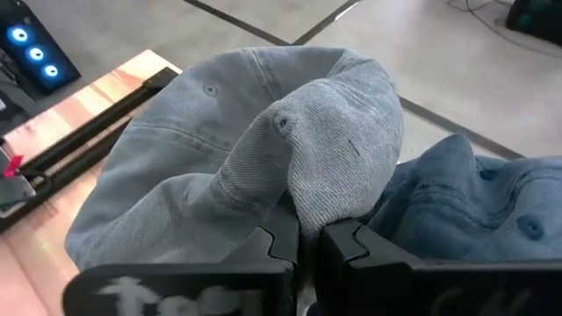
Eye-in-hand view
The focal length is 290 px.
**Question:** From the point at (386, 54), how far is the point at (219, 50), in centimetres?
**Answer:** Straight line: 116 cm.

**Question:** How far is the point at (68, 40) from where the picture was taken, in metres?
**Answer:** 2.16 m from the camera.

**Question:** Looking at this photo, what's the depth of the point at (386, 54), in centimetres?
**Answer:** 189 cm.

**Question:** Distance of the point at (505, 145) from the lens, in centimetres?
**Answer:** It's 148 cm away.

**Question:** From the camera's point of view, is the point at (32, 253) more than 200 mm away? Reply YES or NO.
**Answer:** YES

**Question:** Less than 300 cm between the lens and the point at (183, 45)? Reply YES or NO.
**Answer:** YES

